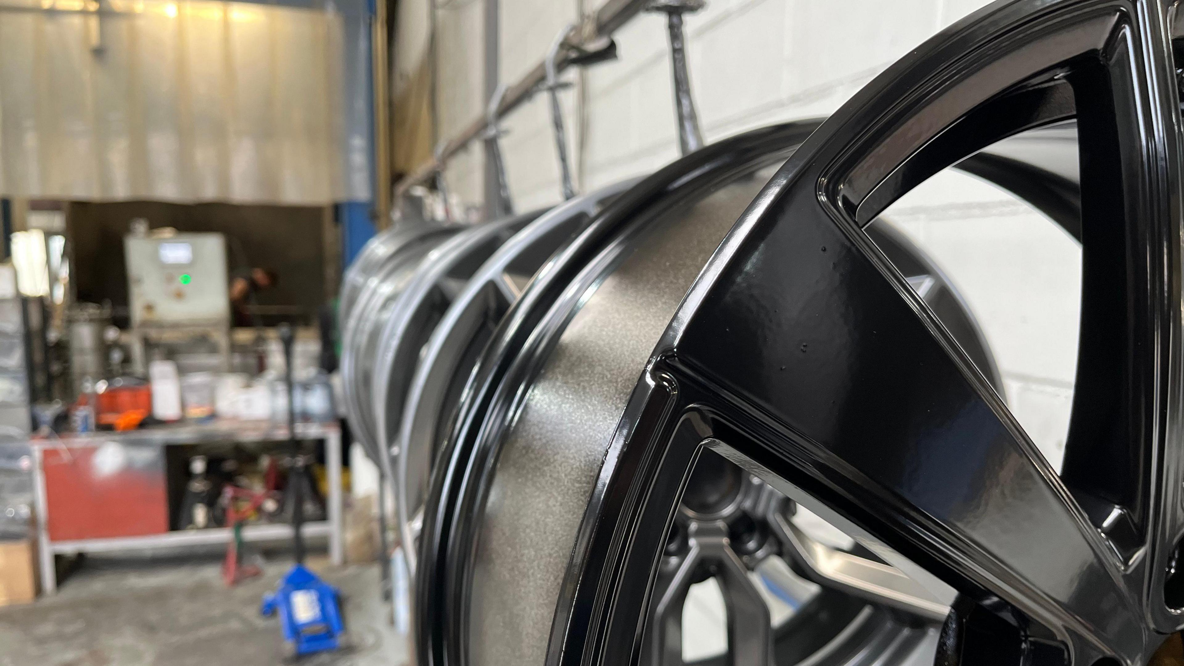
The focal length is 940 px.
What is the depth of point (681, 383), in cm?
66.0
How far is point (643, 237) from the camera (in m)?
0.80
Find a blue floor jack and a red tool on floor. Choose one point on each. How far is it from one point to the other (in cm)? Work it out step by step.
Blue floor jack: at (301, 582), depth ~ 342.9 cm
Red tool on floor: at (235, 520), depth ~ 376.4 cm
Difference across the image ~ 40.0 cm
Depth difference = 376.4 - 342.9 = 33.5 cm
Distance = sqrt(difference across the image**2 + depth difference**2) = sqrt(40.0**2 + 33.5**2) = 52.2 cm
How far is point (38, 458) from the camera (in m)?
3.50
